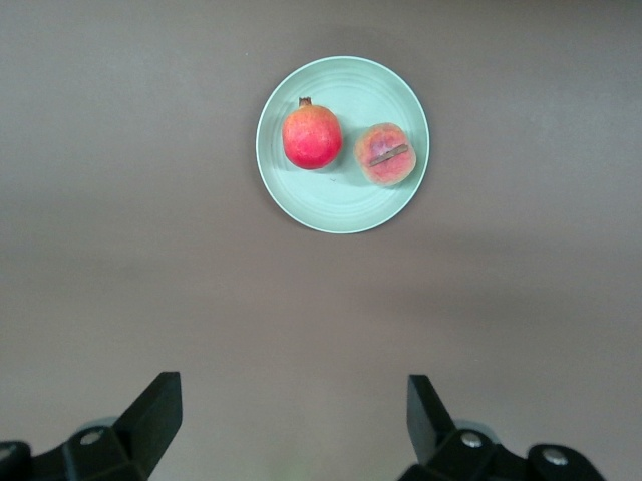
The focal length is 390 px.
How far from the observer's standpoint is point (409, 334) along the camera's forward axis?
593mm

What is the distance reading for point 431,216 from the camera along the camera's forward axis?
21.61 inches

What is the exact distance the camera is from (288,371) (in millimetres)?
614

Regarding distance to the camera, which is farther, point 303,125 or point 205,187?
point 205,187

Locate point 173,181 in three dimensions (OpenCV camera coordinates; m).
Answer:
(-0.212, -0.085, 0.546)

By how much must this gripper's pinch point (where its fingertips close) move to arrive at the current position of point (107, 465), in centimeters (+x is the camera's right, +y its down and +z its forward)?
(-4.2, -0.5, -6.9)

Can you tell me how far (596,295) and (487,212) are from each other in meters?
0.214

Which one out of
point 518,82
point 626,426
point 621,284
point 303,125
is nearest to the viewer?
point 303,125

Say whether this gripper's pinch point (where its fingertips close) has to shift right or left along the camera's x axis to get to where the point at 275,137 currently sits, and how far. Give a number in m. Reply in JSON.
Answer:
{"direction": "left", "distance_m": 0.053}

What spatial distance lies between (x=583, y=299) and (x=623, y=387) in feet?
0.565

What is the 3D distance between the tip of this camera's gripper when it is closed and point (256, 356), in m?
0.470

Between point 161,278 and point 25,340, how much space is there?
0.829 feet

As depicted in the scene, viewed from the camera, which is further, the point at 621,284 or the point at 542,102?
the point at 621,284

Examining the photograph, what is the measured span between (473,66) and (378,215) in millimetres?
230

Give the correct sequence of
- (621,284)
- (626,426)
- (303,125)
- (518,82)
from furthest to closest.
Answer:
(626,426)
(621,284)
(518,82)
(303,125)

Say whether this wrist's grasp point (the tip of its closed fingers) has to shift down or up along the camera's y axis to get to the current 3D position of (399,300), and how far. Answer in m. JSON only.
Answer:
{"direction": "down", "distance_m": 0.027}

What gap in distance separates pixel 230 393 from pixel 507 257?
0.478m

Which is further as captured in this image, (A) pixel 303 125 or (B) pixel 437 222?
(B) pixel 437 222

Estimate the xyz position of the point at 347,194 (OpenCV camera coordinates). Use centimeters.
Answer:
(3.3, -6.6, 54.0)

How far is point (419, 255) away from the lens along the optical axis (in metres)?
0.563

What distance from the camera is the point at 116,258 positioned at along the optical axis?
1.884 feet

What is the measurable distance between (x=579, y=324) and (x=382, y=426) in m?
0.345

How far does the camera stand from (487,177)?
53.5cm

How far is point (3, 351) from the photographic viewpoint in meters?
0.615

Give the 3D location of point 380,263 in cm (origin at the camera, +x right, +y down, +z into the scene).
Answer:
(8.3, 3.1, 56.7)

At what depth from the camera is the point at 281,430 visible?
0.641 metres

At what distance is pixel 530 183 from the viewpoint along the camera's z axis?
1.756 feet
